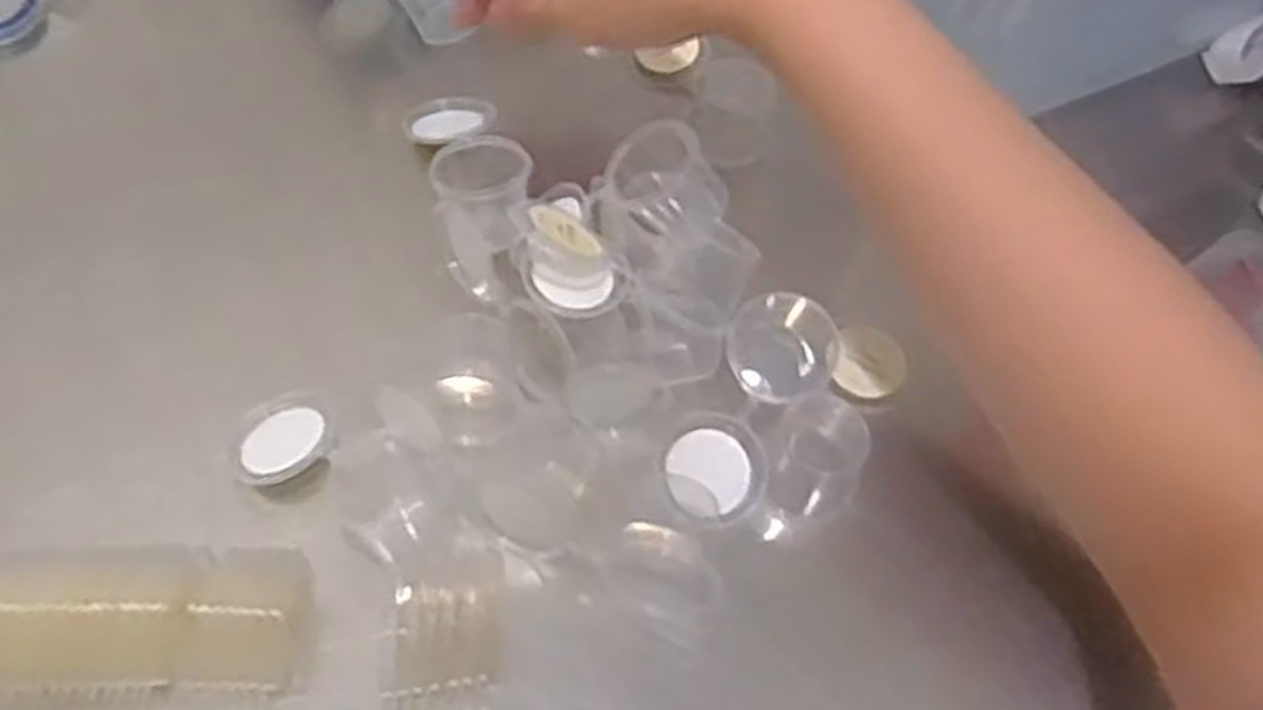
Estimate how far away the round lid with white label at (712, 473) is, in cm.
40.7
